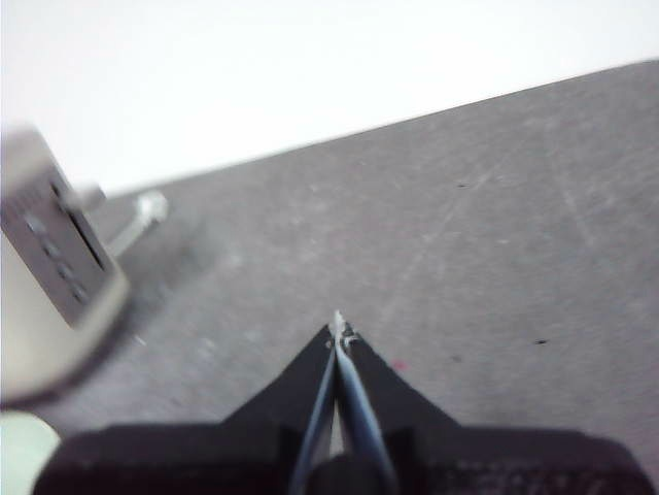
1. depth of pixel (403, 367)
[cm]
30.2
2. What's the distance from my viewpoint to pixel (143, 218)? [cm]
64.5
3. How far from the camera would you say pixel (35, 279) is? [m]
0.342
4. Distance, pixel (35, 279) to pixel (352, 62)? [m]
0.542
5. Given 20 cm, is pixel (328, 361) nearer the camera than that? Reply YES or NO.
YES
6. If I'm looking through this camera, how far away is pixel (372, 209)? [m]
0.510
